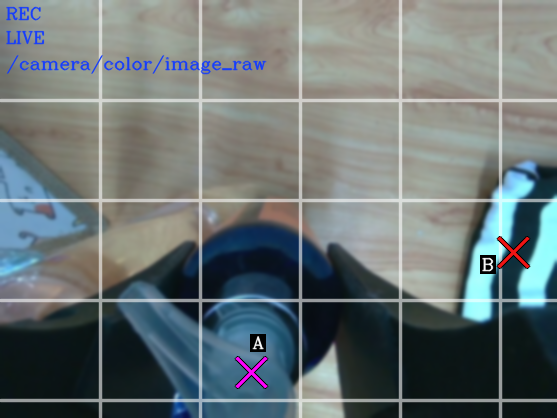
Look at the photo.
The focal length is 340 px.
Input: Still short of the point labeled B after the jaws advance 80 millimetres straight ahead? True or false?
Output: false
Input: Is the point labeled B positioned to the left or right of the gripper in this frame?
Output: right
